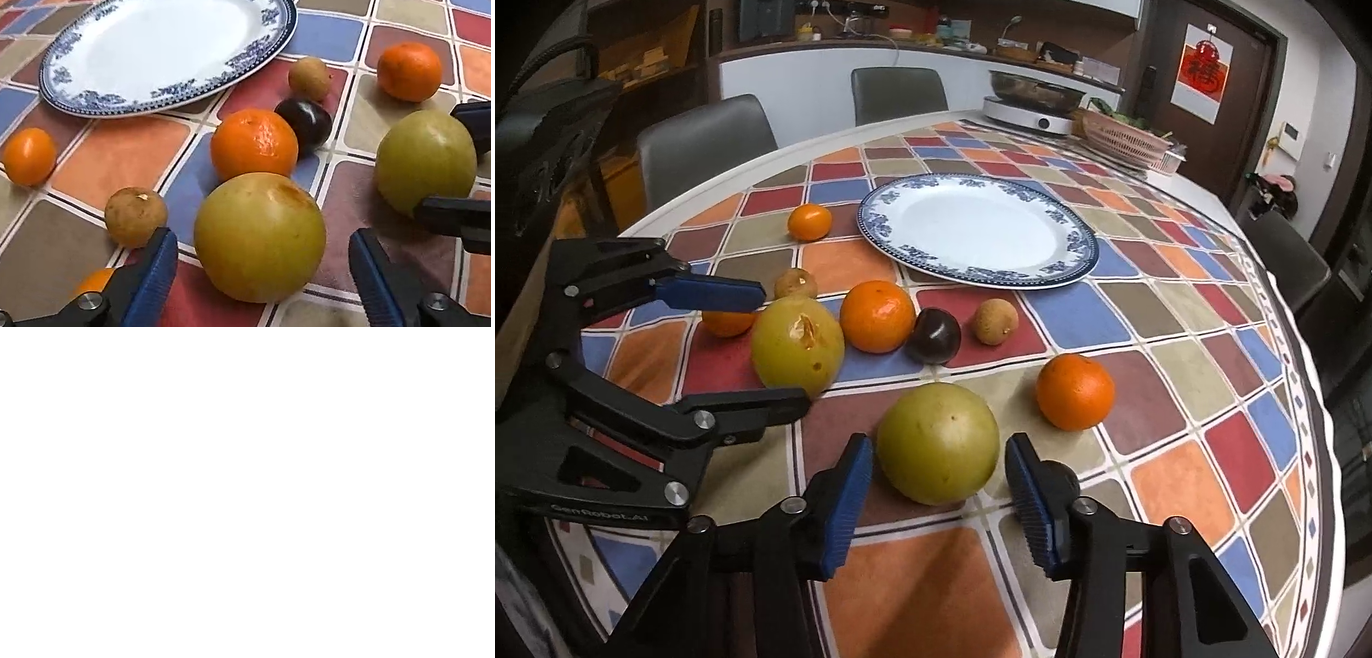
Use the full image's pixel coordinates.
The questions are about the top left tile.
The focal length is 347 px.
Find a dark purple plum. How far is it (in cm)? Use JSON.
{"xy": [305, 122], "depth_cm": 16.7}
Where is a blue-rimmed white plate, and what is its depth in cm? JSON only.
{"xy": [168, 45], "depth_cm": 25.9}
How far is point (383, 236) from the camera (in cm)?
14.6
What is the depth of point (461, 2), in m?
0.306
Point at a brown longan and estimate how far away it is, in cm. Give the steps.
Position in the image: (310, 78)
Edge pixels: (288, 72), (330, 84)
Span in the image = √((330 - 288)² + (84 - 72)²) = 44 px
True span ≈ 2.5 cm
Distance = focal length × true span / span in the image = 347 × 2.5 / 44 = 19.7 cm
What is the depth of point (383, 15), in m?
0.280
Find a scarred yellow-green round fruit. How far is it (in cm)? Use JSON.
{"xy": [260, 237], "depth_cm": 10.5}
